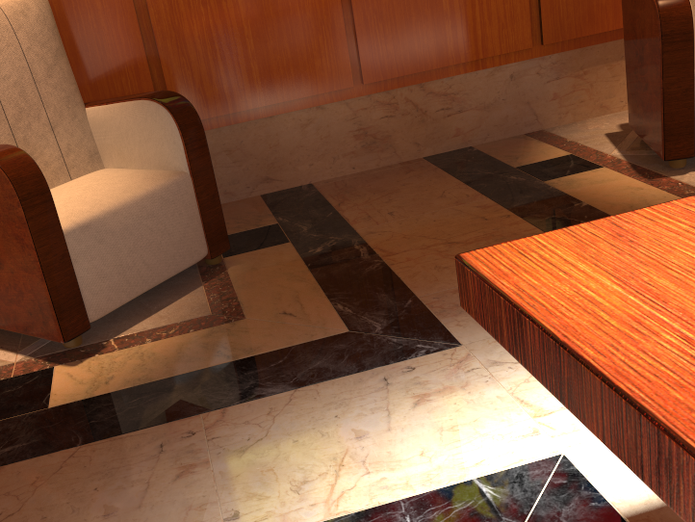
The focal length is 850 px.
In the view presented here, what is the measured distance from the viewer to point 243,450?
1.81 meters

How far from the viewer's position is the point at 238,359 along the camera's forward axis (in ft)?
7.27

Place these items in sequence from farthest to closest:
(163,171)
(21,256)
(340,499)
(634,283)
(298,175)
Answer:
(298,175) → (163,171) → (21,256) → (340,499) → (634,283)

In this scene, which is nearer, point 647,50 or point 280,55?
point 647,50

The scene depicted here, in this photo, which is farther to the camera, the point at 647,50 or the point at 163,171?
the point at 647,50

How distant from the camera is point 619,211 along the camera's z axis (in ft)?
9.12

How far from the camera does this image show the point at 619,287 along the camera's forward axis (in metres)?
1.05

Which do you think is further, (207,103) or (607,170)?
(207,103)

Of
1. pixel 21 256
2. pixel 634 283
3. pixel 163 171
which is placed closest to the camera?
pixel 634 283

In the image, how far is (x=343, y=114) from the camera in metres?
3.60

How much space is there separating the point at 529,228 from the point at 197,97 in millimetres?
1439

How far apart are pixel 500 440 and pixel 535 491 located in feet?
0.57

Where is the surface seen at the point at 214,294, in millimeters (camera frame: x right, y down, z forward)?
(-419, 104, 2660)

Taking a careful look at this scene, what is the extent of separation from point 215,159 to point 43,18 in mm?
958

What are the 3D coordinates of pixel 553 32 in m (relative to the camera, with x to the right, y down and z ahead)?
(0.87, -0.97, 3.68)

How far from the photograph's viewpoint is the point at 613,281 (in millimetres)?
1072

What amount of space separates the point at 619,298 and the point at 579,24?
2.95 meters

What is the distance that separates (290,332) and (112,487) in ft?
2.34

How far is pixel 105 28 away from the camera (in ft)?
10.5

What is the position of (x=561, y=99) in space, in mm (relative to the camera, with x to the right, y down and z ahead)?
(941, -711, 3835)

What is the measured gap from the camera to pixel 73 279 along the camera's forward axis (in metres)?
2.37

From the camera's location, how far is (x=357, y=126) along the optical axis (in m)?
3.63

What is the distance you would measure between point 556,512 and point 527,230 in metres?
1.38
